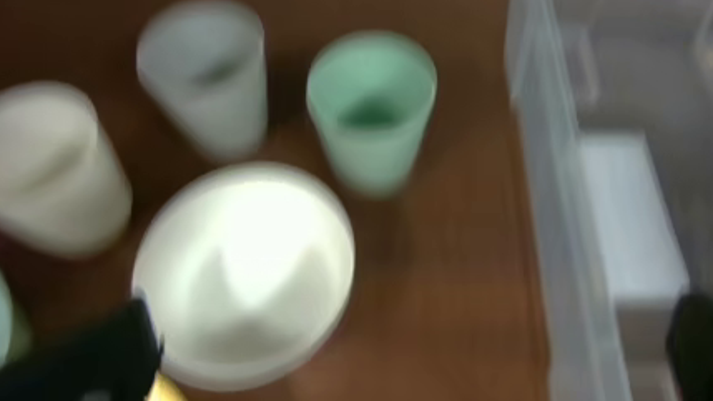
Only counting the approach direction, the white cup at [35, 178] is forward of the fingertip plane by 0.217 meters.
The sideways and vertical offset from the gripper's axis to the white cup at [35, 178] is 0.241 meters left and 0.104 meters down.
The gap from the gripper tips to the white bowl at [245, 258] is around 0.275 meters.
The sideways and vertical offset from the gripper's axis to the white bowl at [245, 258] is 0.110 meters left and 0.152 meters down.
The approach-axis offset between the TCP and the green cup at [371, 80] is 0.280 meters.
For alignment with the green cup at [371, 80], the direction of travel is left.
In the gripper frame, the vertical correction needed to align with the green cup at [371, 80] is 0.062 meters down.
